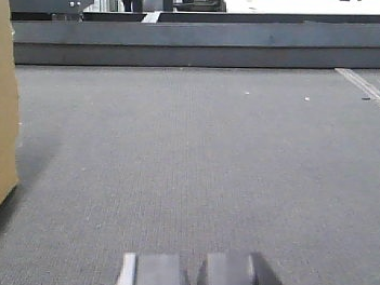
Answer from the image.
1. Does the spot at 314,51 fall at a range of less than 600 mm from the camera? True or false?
False
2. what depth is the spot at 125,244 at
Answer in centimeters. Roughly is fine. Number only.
41
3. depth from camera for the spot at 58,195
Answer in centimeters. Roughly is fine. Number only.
49
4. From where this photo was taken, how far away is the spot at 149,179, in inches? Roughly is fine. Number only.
21
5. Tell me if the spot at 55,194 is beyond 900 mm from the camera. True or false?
False
